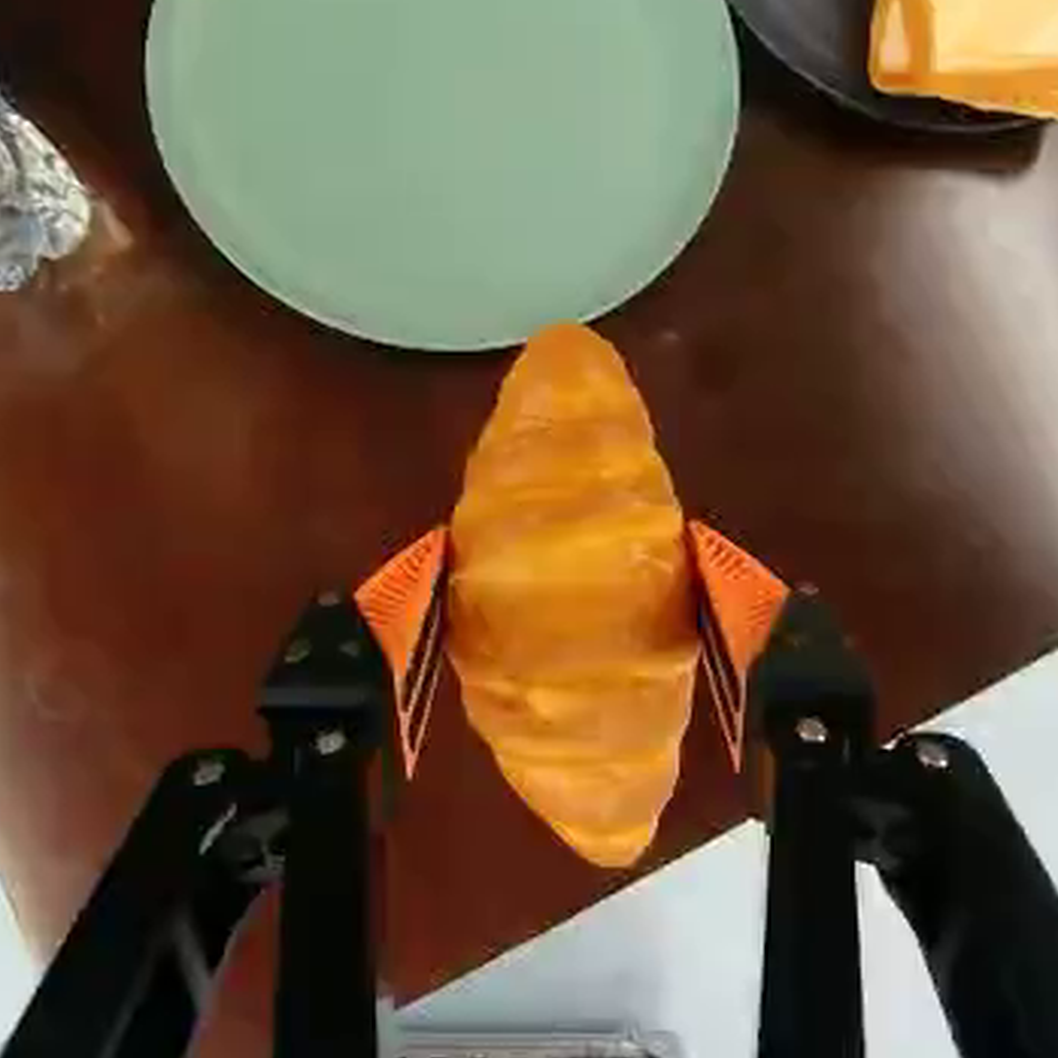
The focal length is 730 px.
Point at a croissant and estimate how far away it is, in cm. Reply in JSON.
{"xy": [568, 629], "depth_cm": 16.6}
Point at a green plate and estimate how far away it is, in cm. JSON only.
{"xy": [447, 83], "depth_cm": 32.8}
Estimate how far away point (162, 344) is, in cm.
30.8
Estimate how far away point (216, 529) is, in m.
0.302
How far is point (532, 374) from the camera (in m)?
0.183
